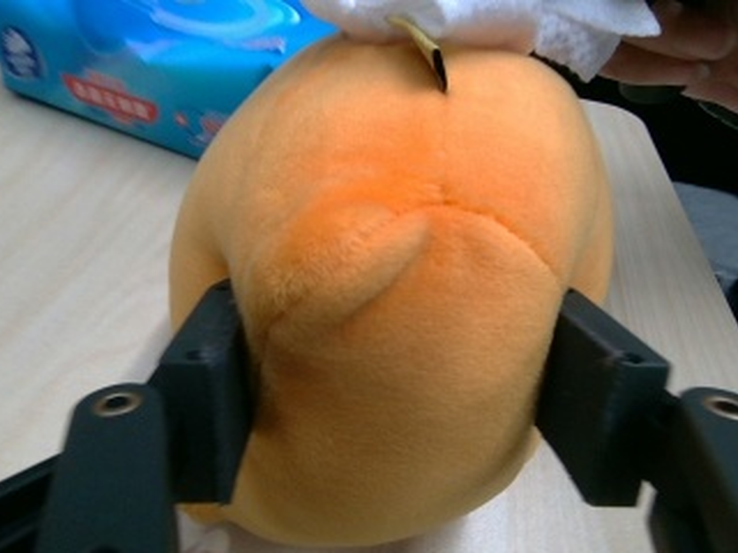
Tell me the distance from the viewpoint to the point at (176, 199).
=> Roughly 9.5 inches
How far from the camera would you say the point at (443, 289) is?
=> Roughly 2.8 inches
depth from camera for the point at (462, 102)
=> Roughly 3.1 inches
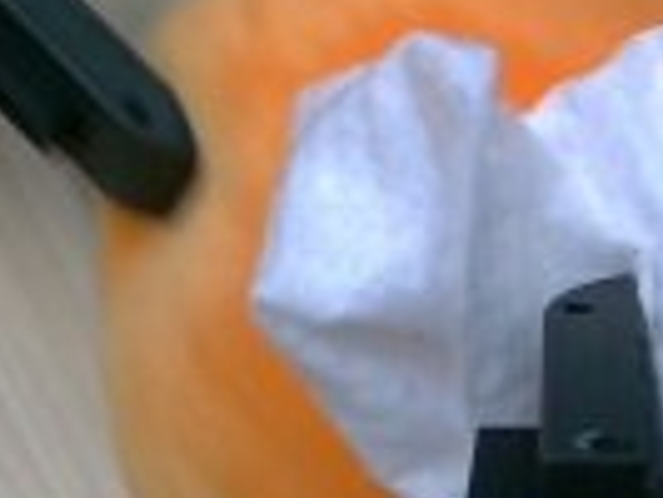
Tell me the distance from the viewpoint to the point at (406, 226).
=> Roughly 3.9 inches
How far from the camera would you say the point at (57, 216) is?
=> Roughly 10.8 inches
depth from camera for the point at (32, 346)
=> Roughly 9.7 inches
